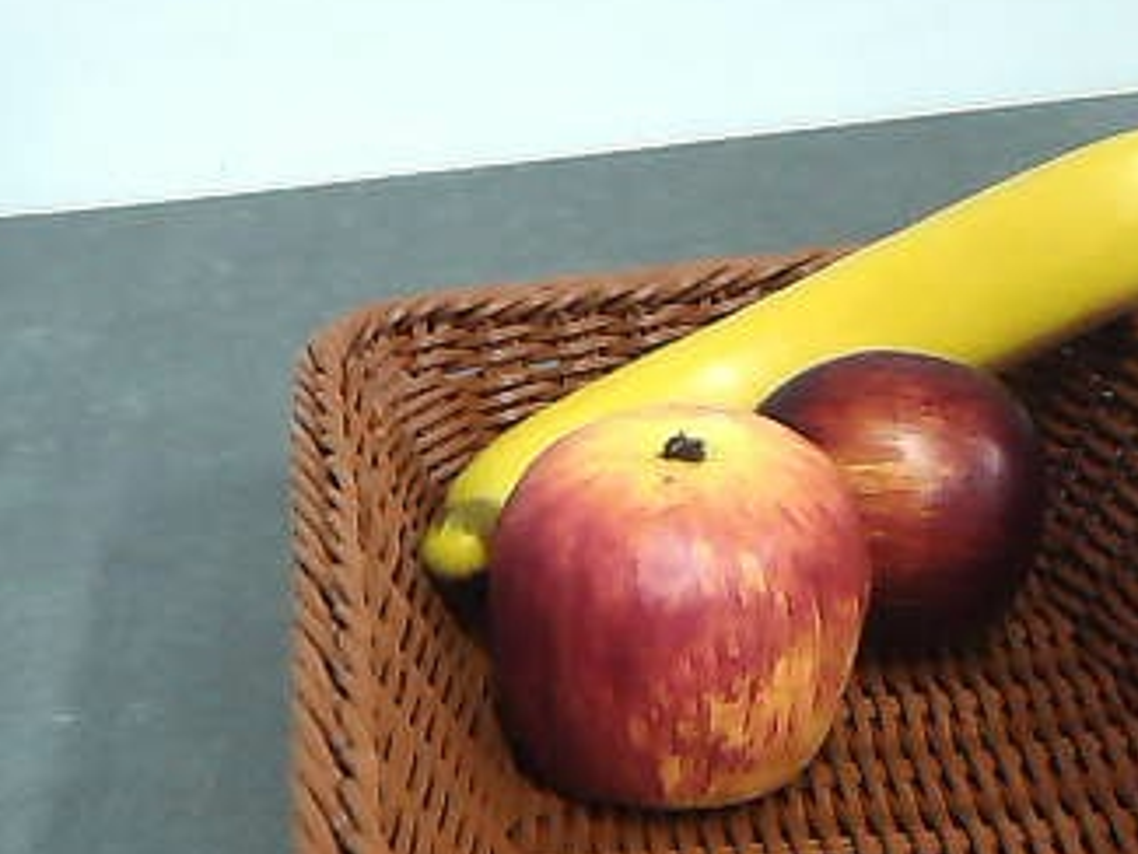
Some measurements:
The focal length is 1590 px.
Would you mind estimating how wide the red apple seen at (677, 579) is? (in cm) Number only.
6.7
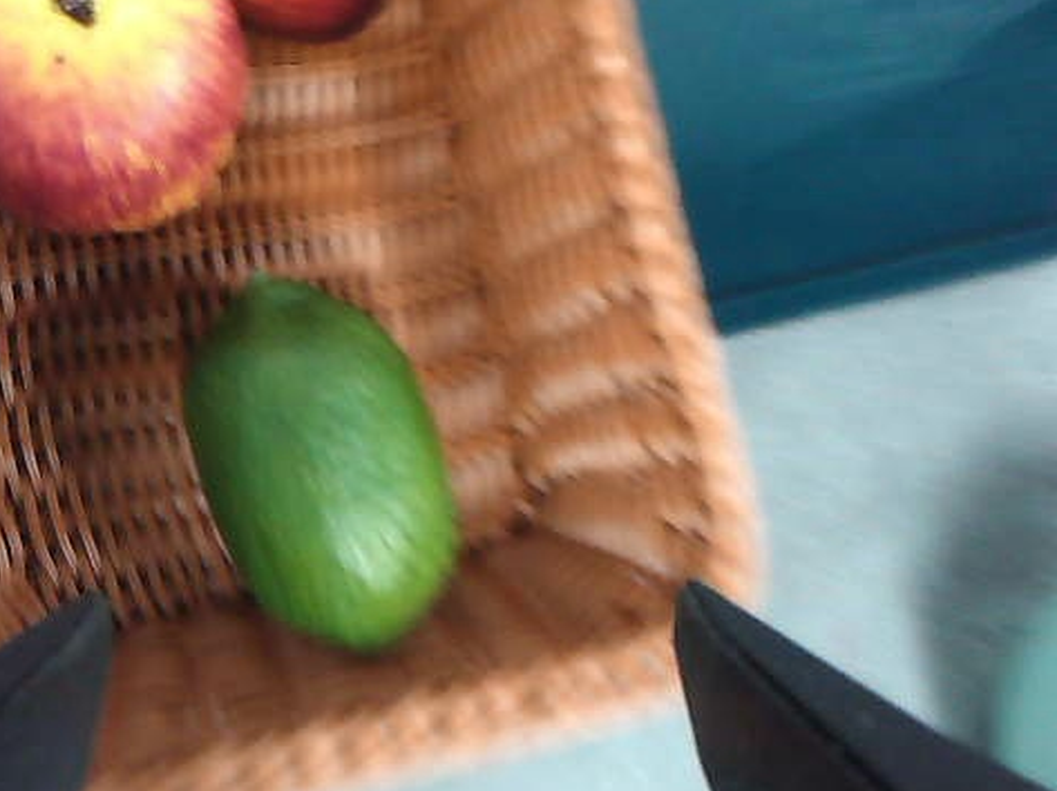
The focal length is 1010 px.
Would you mind estimating how wide the avocado is? (in cm) Number only.
5.3
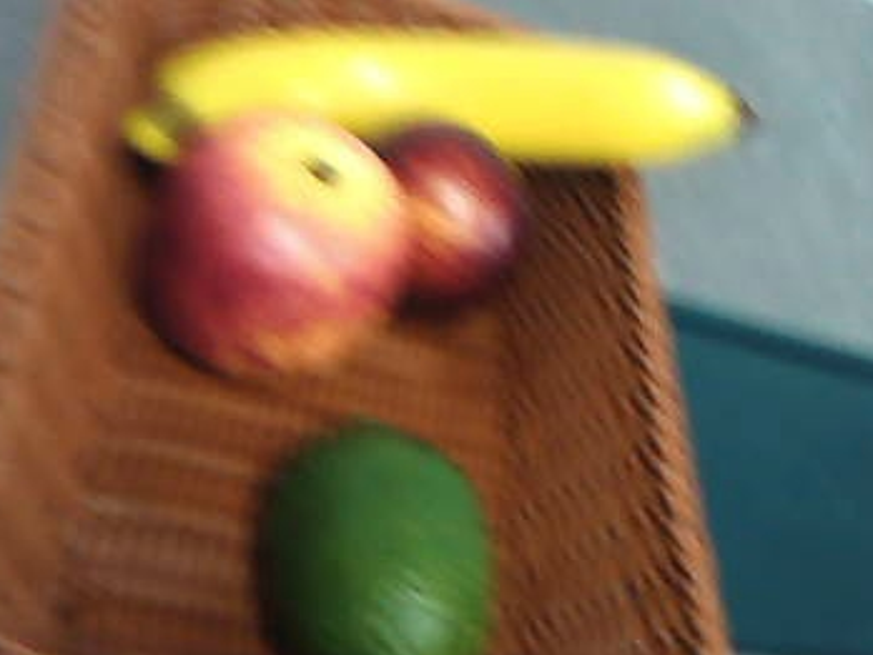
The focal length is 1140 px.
Would you mind estimating how wide the red-yellow apple seen at (277, 264) is? (in cm) Number only.
6.8
